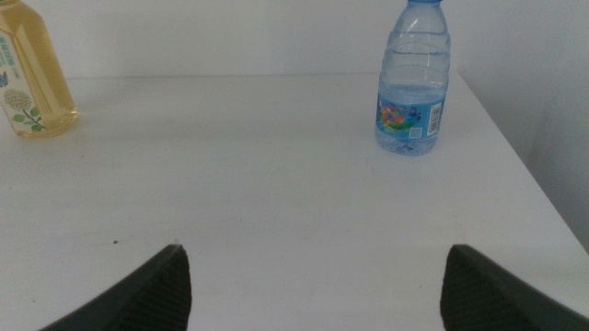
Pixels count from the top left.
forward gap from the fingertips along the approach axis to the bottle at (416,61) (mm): 294
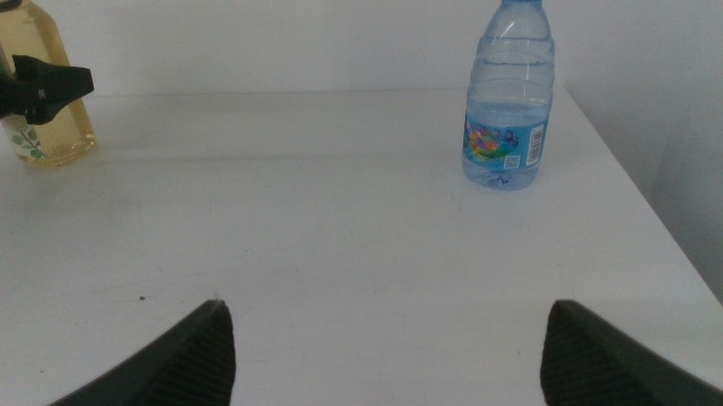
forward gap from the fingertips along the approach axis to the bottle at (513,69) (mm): 292
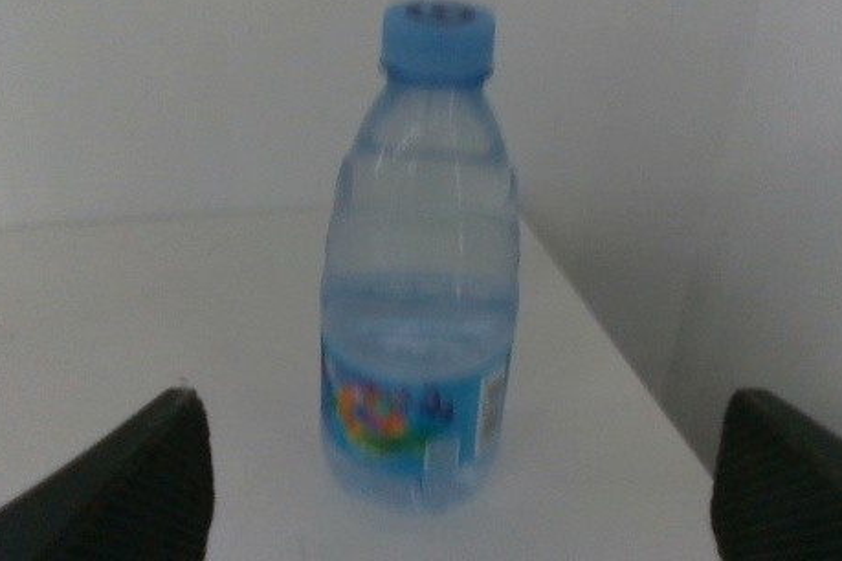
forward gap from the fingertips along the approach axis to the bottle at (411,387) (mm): 125
